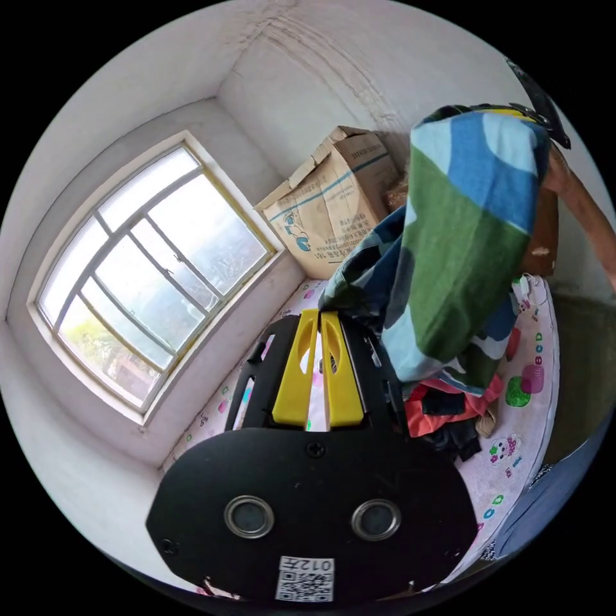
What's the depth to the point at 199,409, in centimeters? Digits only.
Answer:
148.9
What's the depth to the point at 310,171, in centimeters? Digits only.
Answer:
93.0
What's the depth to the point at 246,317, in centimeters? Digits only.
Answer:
176.7
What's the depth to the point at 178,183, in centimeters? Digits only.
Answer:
123.7
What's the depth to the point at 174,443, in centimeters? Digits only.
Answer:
127.6
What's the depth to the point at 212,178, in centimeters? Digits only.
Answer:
144.9
